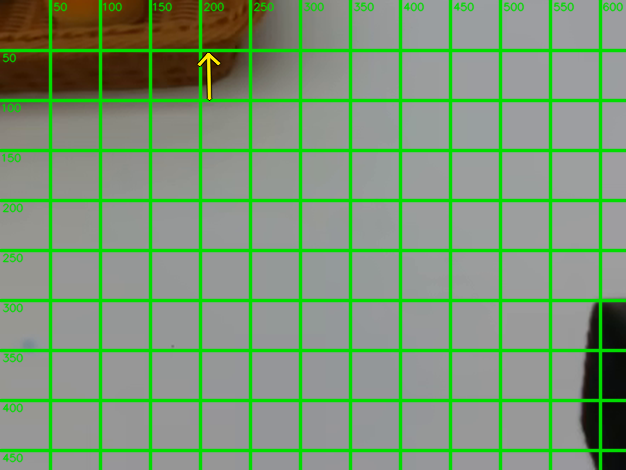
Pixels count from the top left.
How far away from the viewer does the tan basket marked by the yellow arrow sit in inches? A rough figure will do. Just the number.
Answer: 20
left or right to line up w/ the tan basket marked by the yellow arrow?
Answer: left
